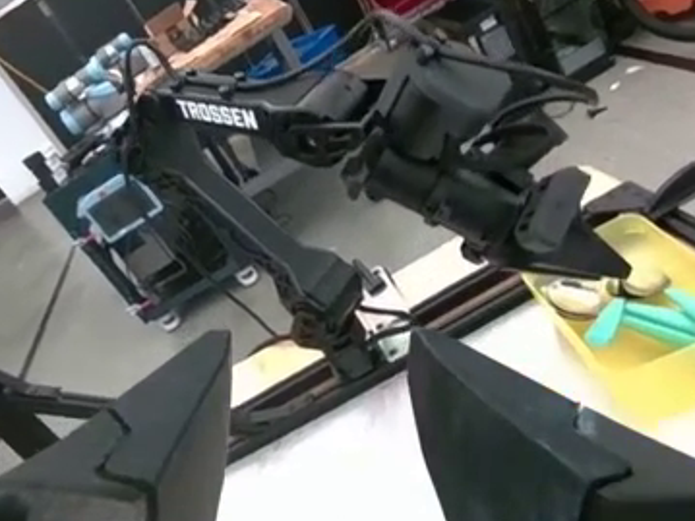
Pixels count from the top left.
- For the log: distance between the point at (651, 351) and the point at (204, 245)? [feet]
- Just about 8.4 feet.
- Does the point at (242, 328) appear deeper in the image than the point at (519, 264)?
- yes
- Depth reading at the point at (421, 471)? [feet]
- I'd estimate 2.0 feet.
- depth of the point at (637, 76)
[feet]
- I'd say 9.2 feet.
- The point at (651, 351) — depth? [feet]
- Its depth is about 2.0 feet.
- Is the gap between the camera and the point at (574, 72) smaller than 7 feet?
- no
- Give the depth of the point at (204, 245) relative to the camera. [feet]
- Looks like 9.7 feet.
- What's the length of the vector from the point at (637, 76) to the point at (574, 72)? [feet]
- My estimate is 0.9 feet.
